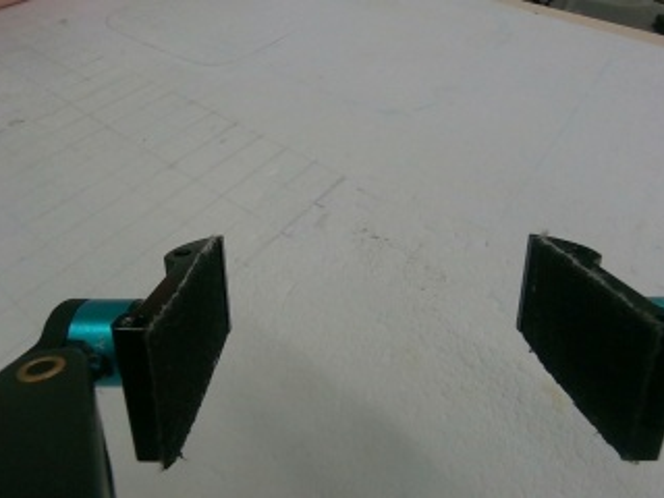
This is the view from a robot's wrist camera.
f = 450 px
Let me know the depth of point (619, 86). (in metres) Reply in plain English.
Point (619, 86) sits 0.292 metres from the camera.
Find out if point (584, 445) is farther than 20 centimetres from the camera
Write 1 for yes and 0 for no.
0
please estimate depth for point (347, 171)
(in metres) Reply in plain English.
Point (347, 171) lies at roughly 0.234 metres from the camera.
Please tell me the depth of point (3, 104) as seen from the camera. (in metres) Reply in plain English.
Point (3, 104) is at a depth of 0.275 metres.
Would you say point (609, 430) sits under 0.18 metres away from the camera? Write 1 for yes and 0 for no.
1
